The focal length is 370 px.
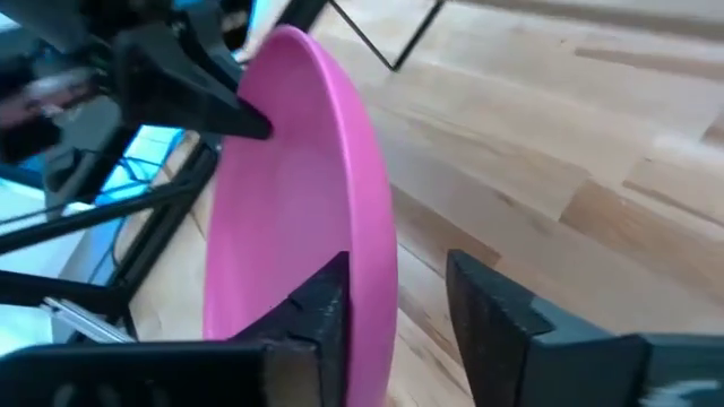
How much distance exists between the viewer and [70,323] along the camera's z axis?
526 millimetres

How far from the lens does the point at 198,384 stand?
3.6 centimetres

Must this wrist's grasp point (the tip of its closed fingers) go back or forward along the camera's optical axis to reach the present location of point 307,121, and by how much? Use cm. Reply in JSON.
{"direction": "forward", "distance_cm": 5.6}

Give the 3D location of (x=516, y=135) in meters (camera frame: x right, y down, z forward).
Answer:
(0.128, -0.060, 0.318)

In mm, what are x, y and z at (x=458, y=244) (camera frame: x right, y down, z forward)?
(76, 34, 314)

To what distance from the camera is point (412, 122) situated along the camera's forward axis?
0.390 metres

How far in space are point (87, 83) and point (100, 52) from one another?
0.016 meters

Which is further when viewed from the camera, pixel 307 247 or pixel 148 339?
pixel 148 339

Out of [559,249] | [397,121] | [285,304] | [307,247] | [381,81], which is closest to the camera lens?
[285,304]

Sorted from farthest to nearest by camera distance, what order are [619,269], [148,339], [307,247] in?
1. [148,339]
2. [619,269]
3. [307,247]

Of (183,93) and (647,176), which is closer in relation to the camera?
(183,93)

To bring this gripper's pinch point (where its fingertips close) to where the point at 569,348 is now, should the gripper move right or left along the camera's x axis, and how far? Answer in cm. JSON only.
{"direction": "right", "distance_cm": 1.8}

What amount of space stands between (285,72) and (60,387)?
0.492ft

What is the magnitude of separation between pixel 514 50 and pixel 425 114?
10.2cm

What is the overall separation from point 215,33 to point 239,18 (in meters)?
0.068

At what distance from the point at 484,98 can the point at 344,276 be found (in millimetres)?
311

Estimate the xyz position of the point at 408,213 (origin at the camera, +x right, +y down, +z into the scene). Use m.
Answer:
(0.038, 0.008, 0.353)

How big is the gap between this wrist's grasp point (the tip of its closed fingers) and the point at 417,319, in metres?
0.219

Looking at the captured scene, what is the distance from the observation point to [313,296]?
0.244ft

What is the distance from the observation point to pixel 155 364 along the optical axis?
3.5cm

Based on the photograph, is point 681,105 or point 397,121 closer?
point 681,105

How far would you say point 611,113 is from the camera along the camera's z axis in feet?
0.917

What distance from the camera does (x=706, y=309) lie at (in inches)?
8.38

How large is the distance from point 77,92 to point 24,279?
0.488 m

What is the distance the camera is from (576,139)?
0.945ft

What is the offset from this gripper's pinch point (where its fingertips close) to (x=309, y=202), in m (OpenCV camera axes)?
(-0.037, -0.019, 0.054)

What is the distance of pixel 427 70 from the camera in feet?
1.324
